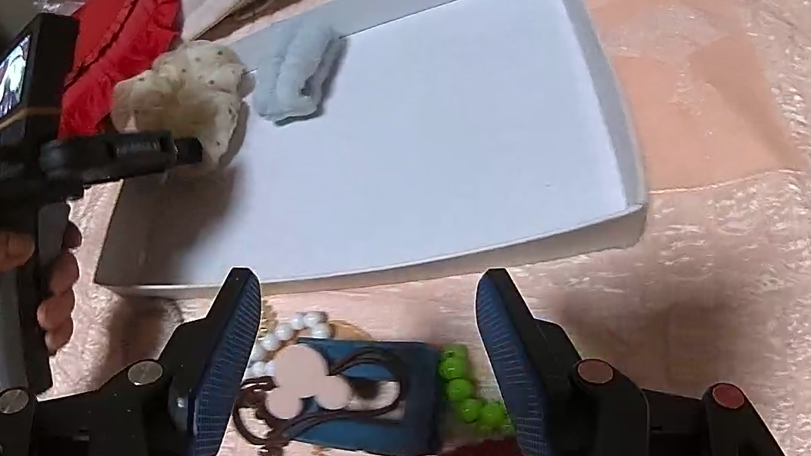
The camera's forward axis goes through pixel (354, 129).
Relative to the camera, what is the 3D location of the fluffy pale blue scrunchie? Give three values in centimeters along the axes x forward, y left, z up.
(31.0, 4.4, 5.7)
